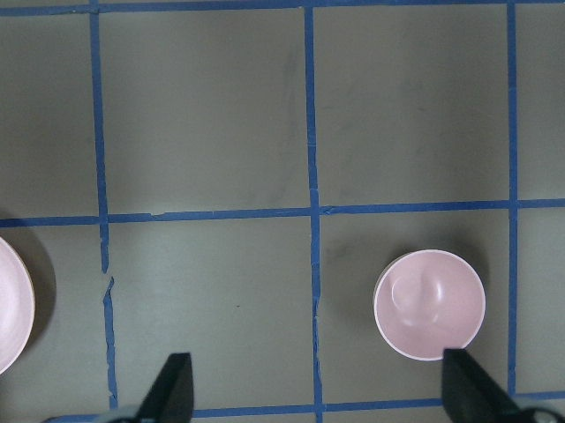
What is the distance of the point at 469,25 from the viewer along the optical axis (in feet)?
1.540

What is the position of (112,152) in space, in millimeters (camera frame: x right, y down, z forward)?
(-194, -68, 465)

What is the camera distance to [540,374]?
0.496 metres

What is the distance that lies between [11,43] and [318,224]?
1.313ft

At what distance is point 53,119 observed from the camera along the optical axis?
461 millimetres

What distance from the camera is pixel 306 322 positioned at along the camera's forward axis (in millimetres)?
483

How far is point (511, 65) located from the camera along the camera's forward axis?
473 mm

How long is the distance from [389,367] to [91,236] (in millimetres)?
382

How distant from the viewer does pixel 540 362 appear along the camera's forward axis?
0.495m

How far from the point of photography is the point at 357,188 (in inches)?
18.75

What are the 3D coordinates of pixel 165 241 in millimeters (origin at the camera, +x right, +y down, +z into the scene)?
(-136, 33, 472)

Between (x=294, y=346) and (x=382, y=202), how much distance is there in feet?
0.654

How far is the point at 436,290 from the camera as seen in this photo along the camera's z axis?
0.480m

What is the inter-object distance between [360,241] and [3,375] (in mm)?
445

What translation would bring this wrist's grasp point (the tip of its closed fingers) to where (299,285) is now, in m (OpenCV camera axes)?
(0.007, 0.028, 0.320)

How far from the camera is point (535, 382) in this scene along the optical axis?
0.496 metres

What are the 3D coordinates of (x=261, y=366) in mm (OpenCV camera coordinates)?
(-26, 182, 484)

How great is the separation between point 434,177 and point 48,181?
443 mm

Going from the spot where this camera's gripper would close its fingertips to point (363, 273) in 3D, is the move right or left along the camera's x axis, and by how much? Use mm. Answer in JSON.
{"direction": "right", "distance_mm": 82}

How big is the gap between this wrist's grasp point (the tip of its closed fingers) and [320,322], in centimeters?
33.2

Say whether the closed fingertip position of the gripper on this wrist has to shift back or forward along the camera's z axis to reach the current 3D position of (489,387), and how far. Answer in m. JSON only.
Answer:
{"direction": "back", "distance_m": 0.042}

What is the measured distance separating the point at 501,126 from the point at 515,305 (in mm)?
214
